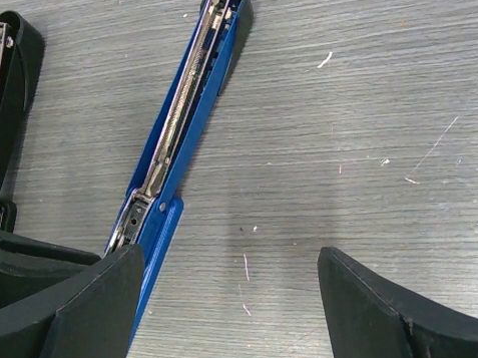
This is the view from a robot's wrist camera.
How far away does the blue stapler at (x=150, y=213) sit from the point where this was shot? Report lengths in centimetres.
Roughly 23.9 centimeters
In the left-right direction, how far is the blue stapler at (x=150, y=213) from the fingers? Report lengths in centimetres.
4.9 centimeters to the left
